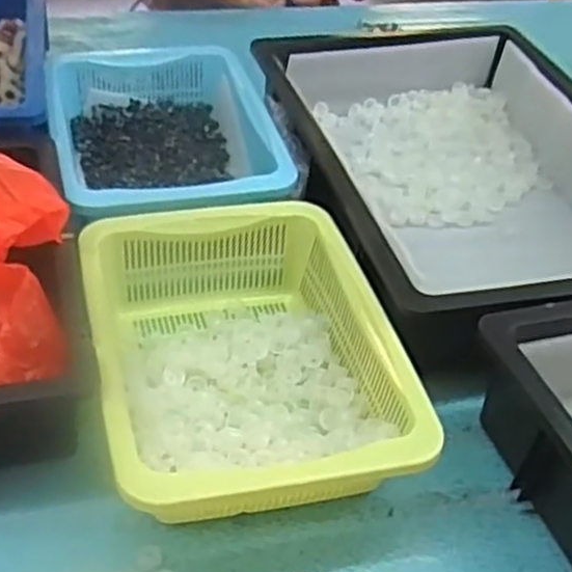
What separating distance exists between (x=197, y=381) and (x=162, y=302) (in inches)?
4.55

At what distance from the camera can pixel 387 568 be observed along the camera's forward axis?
0.492 meters

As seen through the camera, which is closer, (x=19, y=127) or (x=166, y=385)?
(x=166, y=385)

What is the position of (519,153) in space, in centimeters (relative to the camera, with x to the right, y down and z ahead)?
(25.3, -14.0, 90.1)

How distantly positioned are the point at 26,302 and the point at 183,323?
0.514ft

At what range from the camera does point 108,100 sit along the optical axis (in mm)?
884

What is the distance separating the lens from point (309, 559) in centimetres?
49.1

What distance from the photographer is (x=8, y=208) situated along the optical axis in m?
0.548

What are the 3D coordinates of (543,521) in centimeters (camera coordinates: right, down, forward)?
(17.6, 16.3, 53.1)

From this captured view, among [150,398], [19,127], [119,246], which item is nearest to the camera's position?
[150,398]

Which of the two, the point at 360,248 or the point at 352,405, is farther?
the point at 360,248

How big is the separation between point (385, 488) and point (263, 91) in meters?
0.450

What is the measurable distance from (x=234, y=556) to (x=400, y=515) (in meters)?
0.121

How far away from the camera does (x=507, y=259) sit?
765 mm

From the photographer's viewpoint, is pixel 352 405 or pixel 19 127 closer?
pixel 352 405

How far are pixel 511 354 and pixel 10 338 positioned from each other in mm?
338

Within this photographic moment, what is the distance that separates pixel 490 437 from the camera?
1.911 ft

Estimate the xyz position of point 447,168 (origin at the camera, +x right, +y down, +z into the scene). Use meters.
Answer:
(0.169, -0.119, 0.861)

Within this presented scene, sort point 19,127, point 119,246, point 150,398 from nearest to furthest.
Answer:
1. point 150,398
2. point 119,246
3. point 19,127

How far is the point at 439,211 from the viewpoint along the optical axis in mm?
799

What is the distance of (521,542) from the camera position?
52.1 cm

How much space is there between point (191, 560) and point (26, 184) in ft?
0.978

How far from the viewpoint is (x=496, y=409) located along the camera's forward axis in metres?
0.575
